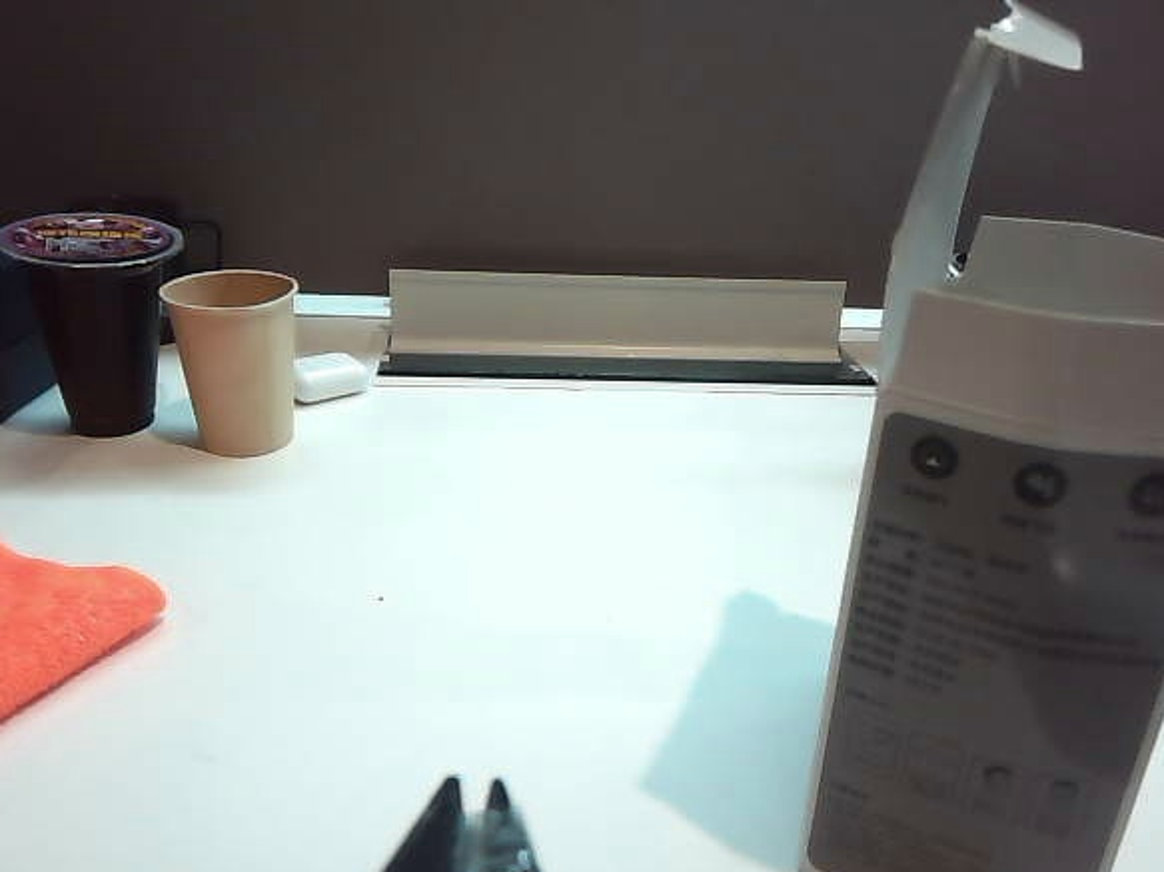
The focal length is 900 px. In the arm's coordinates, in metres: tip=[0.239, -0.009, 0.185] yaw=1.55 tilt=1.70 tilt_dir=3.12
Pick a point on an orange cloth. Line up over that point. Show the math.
Orange cloth: at (4, 625)
Where the gripper would land: below the image
Gap right in the image ≈ -0.209 m
Gap up in the image ≈ 0.234 m
Image right, in the arm's axes = (cos(yaw), sin(yaw)) = (cos(1.55), sin(1.55)) = (0.021, 1.000)
Image up, in the arm's axes = (-sin(yaw), cos(yaw)) = (-1.000, 0.021)
Move = gap right · image right + gap up · image up = -0.209 · (0.021, 1.000) + 0.234 · (-1.000, 0.021) = (-0.238, -0.204) m
Target = tip + move = (0.239, -0.009) + (-0.238, -0.204) = (0.001, -0.213) m
Length of the move = √((-0.238)² + (-0.204)²) = 0.313 m
Lined up to begin with (within 0.02 m)? 0.313 ≥ 0.02, so no
